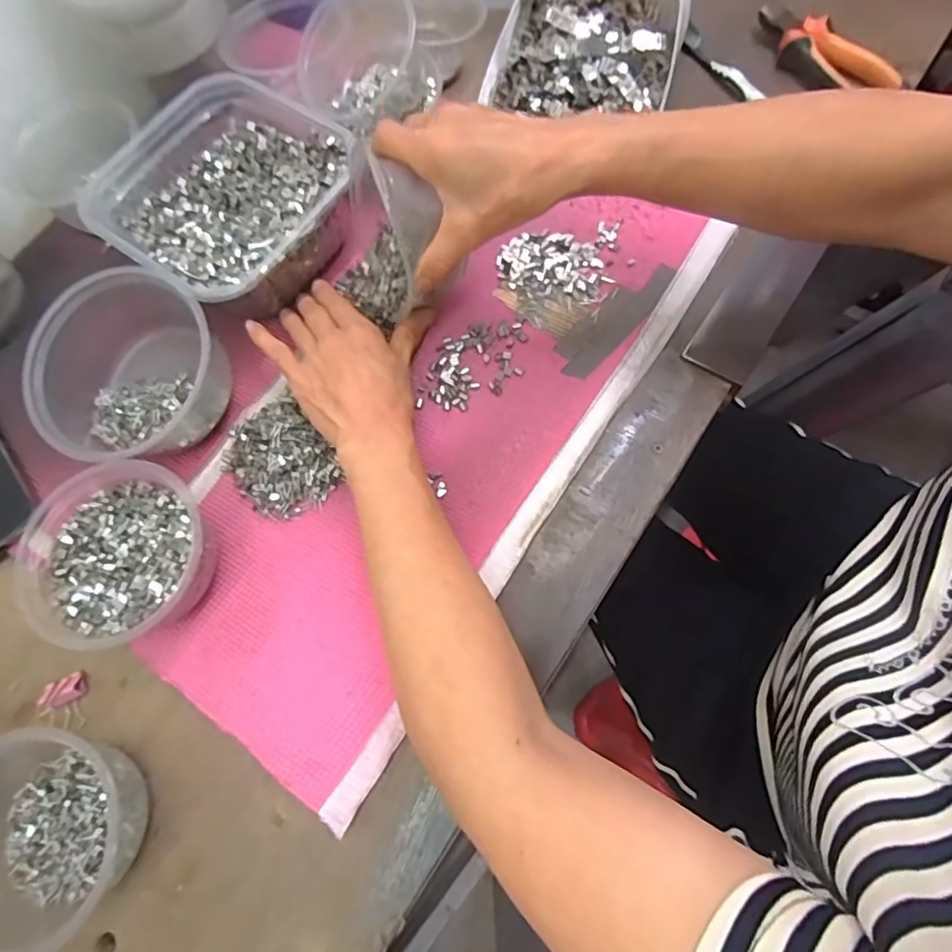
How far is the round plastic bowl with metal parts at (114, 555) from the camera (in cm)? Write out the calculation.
Opposite edges: (13, 555), (214, 555)
Actual size ≈ 13.5 cm
Size in the image = 214 - 13 = 201 px
Focal length ≈ 560 px
Depth = focal length · actual size / size in the image = 560 · 13.5 / 201 = 37.6 cm
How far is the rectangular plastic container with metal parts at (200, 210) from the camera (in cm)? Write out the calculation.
Opposite edges: (134, 134), (333, 257)
Actual size ≈ 18.6 cm
Size in the image = √((333 - 134)² + (257 - 134)²) = 234 px
Depth = focal length · actual size / size in the image = 560 · 18.6 / 234 = 44.5 cm
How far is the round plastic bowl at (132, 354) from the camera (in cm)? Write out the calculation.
Opposite edges: (22, 366), (230, 366)
Actual size ≈ 15.1 cm
Size in the image = 230 - 22 = 208 px
Depth = focal length · actual size / size in the image = 560 · 15.1 / 208 = 40.7 cm
